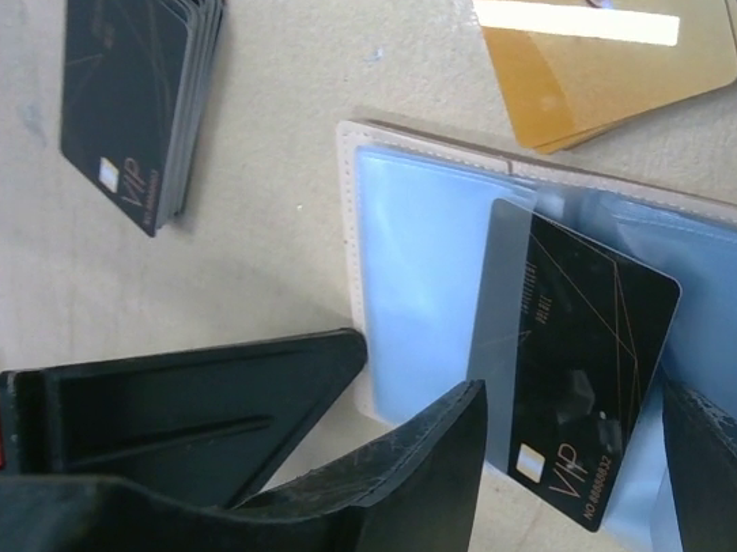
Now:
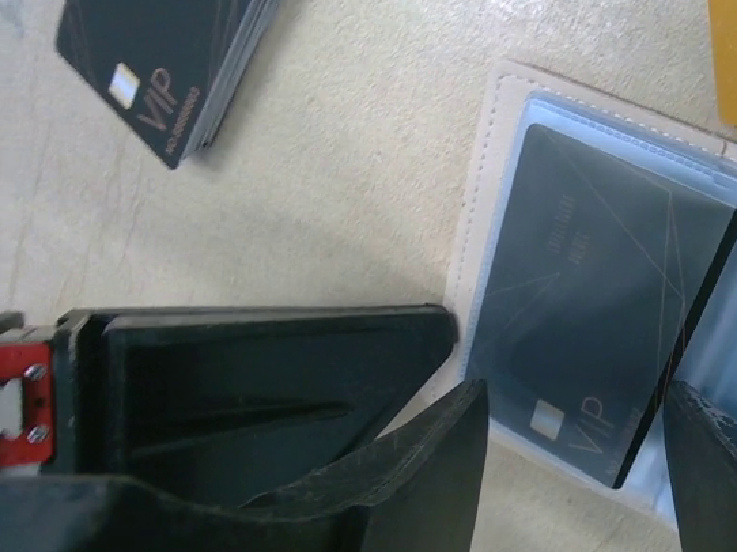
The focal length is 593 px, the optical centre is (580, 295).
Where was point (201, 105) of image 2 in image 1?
[162, 183]
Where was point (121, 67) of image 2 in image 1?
[104, 160]
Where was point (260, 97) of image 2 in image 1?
[208, 169]
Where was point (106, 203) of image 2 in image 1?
[121, 269]
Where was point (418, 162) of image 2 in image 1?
[326, 208]
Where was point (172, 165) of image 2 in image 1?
[151, 234]
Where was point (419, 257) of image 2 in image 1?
[343, 287]
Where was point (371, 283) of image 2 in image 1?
[314, 313]
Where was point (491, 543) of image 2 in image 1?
hidden
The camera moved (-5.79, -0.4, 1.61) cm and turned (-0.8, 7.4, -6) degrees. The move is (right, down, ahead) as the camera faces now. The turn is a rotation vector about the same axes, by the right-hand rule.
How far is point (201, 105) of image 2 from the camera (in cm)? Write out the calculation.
Match in image 1: (162, 183)
Lens distortion: small
Corrected for the turn = (162, 183) rotated by (0.8, -7.4, 6) degrees = (50, 109)
Shift in x = 50 - 201 = -151 px
Pixels from centre = 50 - 580 = -530 px
Depth = (focal length × move right - pixels from centre × move ahead) / shift = (593 × (-5.79) - (-530) × 1.61) / (-151) = (-3433.47 - (-853.3)) / (-151) = -2580.17 / (-151) = 17.1 cm
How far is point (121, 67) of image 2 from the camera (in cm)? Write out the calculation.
Match in image 1: (104, 160)
Lens distortion: too large to triangulate
Depth ≈ 17.2 cm
